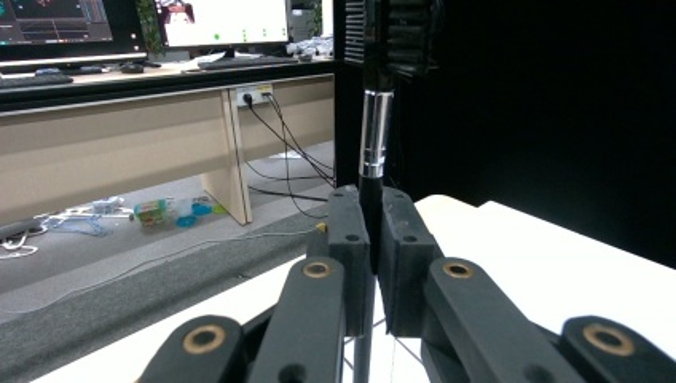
Find which of pixel [147, 130] and pixel [439, 217] lies farther from the camera. pixel [147, 130]
Of the two, the silver metal ferrule at pixel [375, 126] and pixel [641, 203], which is closest to the camera? the silver metal ferrule at pixel [375, 126]
Check whether the distance from the camera to pixel [67, 43] is below 200 centimetres. Return a boolean. true
